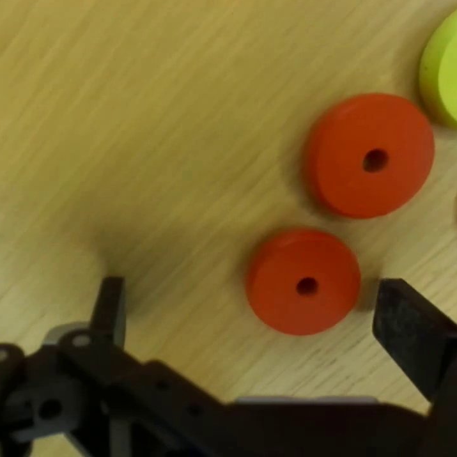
> Looking at the picture, what's the actual width of the red-orange disc at (302, 272)?
About 3.7 centimeters, judging by the image.
